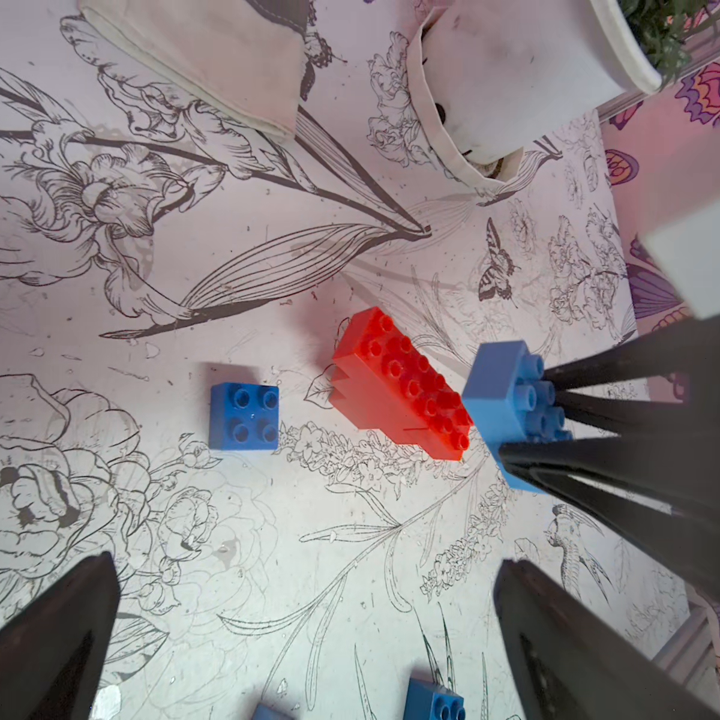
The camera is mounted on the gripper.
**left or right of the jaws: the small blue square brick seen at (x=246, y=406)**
left

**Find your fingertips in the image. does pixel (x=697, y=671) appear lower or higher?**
lower

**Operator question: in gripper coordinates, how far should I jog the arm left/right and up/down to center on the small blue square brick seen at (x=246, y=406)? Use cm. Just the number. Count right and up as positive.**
(-3.2, -2.5)

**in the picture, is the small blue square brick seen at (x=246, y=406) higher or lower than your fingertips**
higher

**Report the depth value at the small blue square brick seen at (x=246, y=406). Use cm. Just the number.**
20.1

